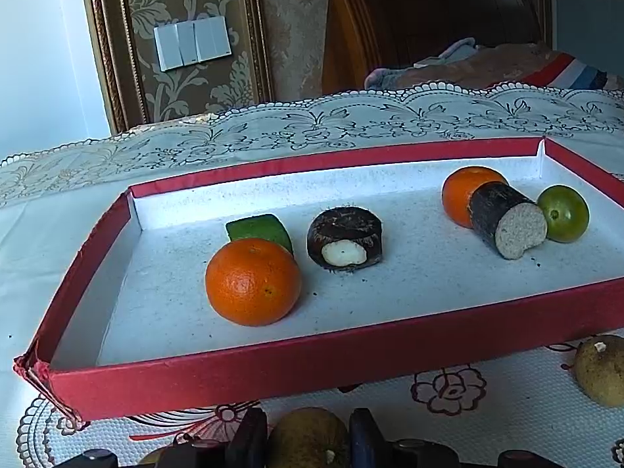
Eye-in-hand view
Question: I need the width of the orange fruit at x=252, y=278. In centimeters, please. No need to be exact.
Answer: Just about 4cm.

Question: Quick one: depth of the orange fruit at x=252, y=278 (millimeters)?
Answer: The orange fruit at x=252, y=278 sits about 219mm away.

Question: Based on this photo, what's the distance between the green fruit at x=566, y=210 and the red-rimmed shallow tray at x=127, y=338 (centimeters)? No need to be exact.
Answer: Around 25cm, point to point.

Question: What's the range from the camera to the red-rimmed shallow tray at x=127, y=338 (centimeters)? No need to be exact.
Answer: Approximately 24cm.

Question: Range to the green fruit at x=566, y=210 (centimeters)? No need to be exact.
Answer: I'd say 26cm.

